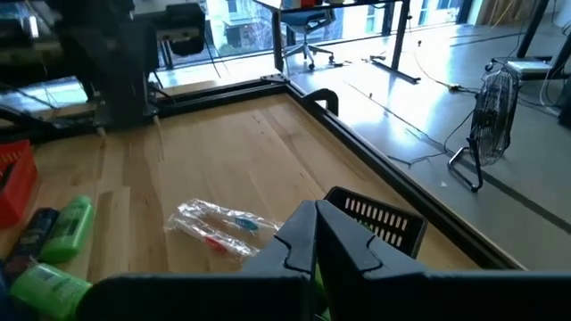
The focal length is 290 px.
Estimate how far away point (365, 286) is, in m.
0.056
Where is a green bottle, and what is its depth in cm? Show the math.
Pixel: (68, 235)
Opposite edges: (55, 224), (85, 239)
Span in pixels = √((85 - 55)² + (239 - 224)²) = 34 px
Real span ≈ 4.2 cm
Depth = focal length · real span / span in pixels = 290 · 4.2 / 34 = 35.8 cm
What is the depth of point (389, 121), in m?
2.326
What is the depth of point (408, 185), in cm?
40.8
